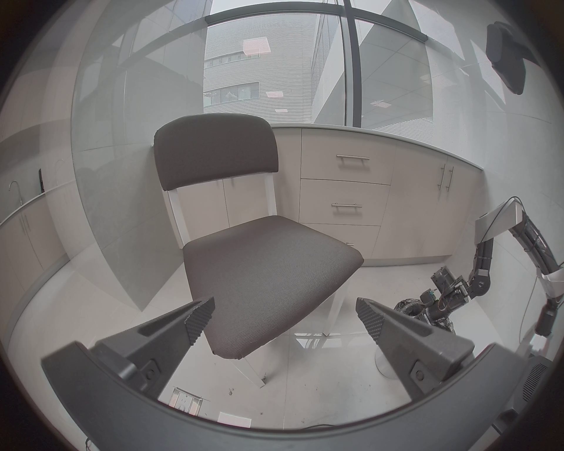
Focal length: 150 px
The surface at <217, 334> — depth? I need it in centimeters.
around 17.8 cm
The surface at <174, 207> — depth? I need it in centimeters.
around 38.8 cm
The surface at <276, 189> — depth? I need it in centimeters.
around 70.9 cm
The surface at <147, 269> — depth? I need it in centimeters.
around 64.9 cm
The surface at <184, 322> — depth? I need it in centimeters.
around 6.1 cm
The surface at <232, 229> — depth? I need it in centimeters.
around 48.2 cm
Compute the norm of the vector from the surface at <217, 334> to the surface at <276, 189>. I need it in centimeters.
around 62.7 cm
